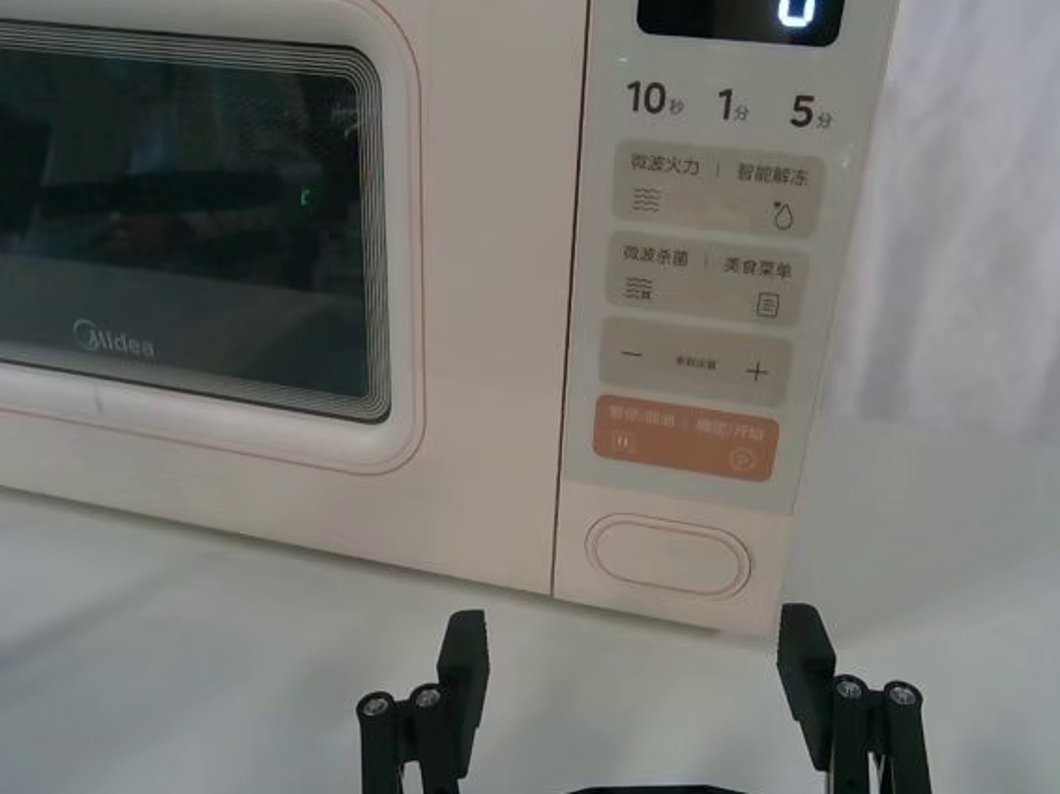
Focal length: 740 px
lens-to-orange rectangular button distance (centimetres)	24.1
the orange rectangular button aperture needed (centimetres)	2.1
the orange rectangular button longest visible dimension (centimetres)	5.9
